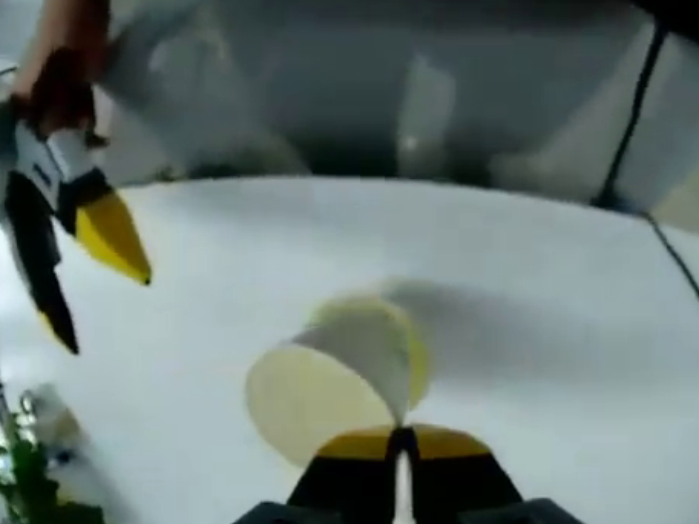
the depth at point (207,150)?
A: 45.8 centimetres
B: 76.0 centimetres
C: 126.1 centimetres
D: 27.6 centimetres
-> D
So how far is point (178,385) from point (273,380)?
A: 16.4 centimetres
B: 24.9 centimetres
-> B
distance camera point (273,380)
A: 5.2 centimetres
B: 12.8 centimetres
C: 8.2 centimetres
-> B
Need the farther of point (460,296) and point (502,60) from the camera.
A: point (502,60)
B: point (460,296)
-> B
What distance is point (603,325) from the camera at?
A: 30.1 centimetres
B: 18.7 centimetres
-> B
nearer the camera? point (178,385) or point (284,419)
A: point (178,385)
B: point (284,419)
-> B
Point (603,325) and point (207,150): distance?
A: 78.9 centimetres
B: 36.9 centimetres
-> B
